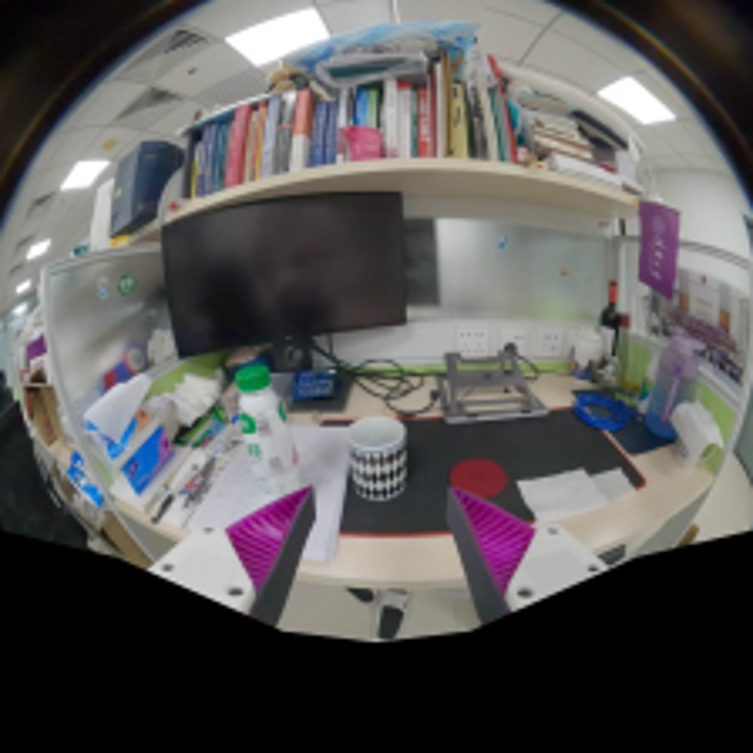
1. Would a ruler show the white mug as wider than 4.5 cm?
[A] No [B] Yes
[B] Yes
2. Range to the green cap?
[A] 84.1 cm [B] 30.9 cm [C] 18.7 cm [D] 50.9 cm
[B] 30.9 cm
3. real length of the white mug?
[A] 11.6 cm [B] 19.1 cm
[A] 11.6 cm
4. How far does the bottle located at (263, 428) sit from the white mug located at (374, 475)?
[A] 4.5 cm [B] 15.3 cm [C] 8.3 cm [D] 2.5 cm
[B] 15.3 cm
